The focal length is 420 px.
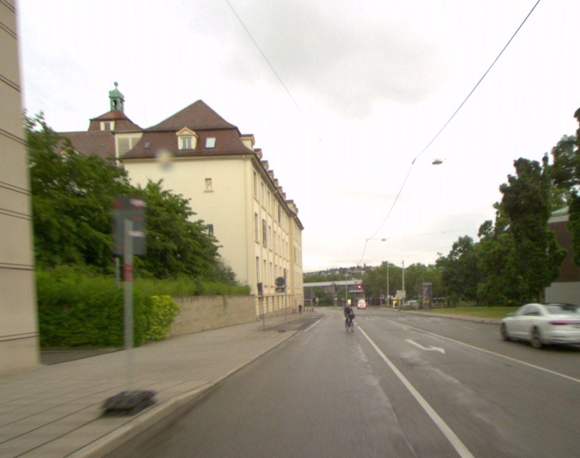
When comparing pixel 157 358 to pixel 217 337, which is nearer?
pixel 157 358

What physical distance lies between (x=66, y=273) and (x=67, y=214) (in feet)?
14.3

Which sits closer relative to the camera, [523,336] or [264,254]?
[523,336]

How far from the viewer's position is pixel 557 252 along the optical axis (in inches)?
1349

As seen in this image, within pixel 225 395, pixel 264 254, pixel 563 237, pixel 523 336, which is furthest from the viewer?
pixel 264 254

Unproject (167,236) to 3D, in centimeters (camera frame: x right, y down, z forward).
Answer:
(-758, 67, 2816)

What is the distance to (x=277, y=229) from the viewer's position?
6125cm

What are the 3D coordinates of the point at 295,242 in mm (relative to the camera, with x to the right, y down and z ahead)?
(1320, 2762, 77559)

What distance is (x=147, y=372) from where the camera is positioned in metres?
10.9

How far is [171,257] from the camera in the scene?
2737 cm

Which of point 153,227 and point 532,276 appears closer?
point 153,227

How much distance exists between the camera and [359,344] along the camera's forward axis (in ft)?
52.5

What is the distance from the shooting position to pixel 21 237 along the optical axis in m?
10.9

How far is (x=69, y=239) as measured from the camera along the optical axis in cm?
2004

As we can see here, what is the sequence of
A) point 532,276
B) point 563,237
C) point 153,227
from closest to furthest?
1. point 153,227
2. point 532,276
3. point 563,237

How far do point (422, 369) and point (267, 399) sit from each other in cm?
443

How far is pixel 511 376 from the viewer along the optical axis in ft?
27.6

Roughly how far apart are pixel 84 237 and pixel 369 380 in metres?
16.4

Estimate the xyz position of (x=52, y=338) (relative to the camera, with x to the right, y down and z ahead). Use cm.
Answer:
(-901, 429, 1680)

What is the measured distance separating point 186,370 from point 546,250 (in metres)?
37.5

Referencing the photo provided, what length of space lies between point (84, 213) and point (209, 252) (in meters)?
13.5

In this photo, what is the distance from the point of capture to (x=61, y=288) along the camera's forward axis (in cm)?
1715

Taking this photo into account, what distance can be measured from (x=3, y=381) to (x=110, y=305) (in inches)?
285
